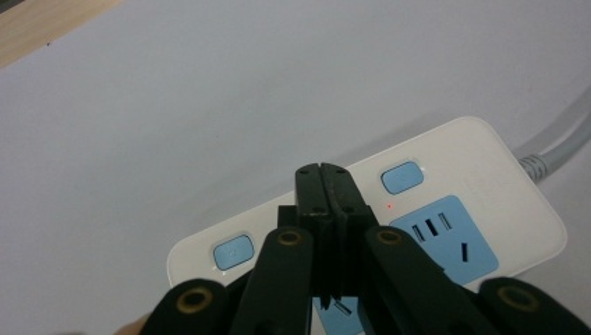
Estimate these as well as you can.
Which has the larger distance to the camera, point [198, 214] or the strip at [489, 159]?

point [198, 214]

What is the distance between the camera and point [304, 267] in m? Leave out the unit.

0.063

How much farther off is point [186, 73] than point [339, 264] in m? Leave out the unit.

0.130

